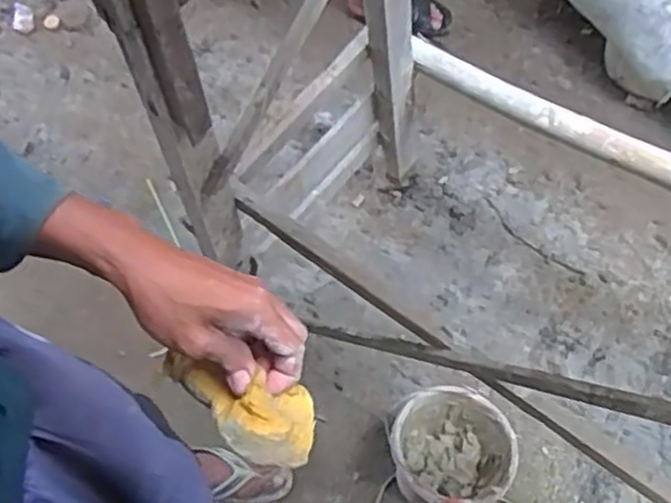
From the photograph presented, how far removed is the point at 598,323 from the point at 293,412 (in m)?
1.24

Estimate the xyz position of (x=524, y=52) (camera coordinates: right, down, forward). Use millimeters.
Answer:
(475, -494, 1910)

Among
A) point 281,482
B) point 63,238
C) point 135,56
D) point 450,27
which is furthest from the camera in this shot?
point 450,27

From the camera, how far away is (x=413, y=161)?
1.74 meters

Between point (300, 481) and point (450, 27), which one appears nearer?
point (300, 481)

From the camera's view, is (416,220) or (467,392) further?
(416,220)

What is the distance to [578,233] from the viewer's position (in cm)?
169.2

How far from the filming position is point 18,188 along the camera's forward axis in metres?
0.49

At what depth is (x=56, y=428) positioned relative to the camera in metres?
0.68

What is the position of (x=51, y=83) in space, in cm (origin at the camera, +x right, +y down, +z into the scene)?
(-67.4, -39.8, 192.5)

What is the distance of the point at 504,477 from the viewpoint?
1325mm

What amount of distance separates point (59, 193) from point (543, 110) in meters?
0.99

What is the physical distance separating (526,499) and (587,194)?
0.71 metres

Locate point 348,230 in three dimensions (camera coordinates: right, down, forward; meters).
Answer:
(0.033, -0.046, 1.738)

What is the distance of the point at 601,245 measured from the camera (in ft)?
5.49

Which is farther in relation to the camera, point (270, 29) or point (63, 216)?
point (270, 29)

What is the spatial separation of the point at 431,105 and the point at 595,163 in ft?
1.34

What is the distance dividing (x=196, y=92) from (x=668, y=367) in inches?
46.16

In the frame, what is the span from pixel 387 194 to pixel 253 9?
646 millimetres

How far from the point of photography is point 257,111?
107.1 centimetres

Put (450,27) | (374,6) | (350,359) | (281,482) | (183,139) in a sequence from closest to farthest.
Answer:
(183,139)
(374,6)
(281,482)
(350,359)
(450,27)

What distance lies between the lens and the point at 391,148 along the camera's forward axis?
1.61 meters

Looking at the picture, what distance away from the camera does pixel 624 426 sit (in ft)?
4.99
